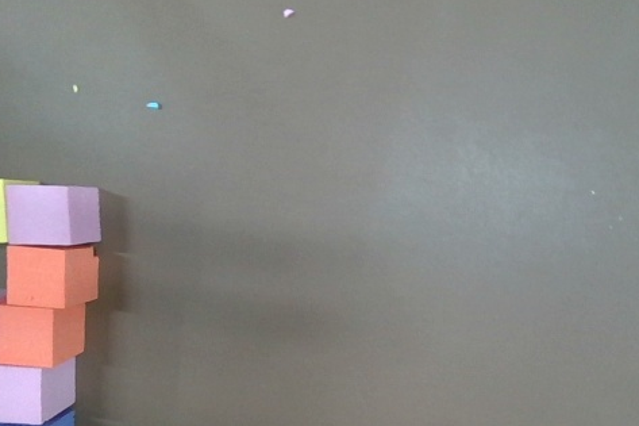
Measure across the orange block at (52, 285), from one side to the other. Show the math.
Real span: about 6.0 cm
Opposite edges: (52, 307), (53, 248)
Span in the image = sqrt((53 - 52)^2 + (307 - 248)^2) = 59 px
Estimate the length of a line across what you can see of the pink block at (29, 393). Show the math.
Real span: about 5.9 cm
Opposite edges: (28, 367), (32, 423)
Span in the image = sqrt((32 - 28)^2 + (423 - 367)^2) = 56 px
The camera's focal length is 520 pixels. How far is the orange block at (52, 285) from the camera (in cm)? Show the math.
Depth = focal length * real span / span in the image = 520 * 6.0 / 59 = 52.9 cm
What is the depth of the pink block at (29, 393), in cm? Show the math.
Depth = focal length * real span / span in the image = 520 * 5.9 / 56 = 54.8 cm
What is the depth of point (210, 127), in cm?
56.1
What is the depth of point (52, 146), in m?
0.566
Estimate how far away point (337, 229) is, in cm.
56.9
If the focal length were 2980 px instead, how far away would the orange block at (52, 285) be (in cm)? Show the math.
Depth = focal length * real span / span in the image = 2980 * 6.0 / 59 = 303.1 cm
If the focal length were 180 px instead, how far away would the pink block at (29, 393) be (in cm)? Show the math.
Depth = focal length * real span / span in the image = 180 * 5.9 / 56 = 19.0 cm
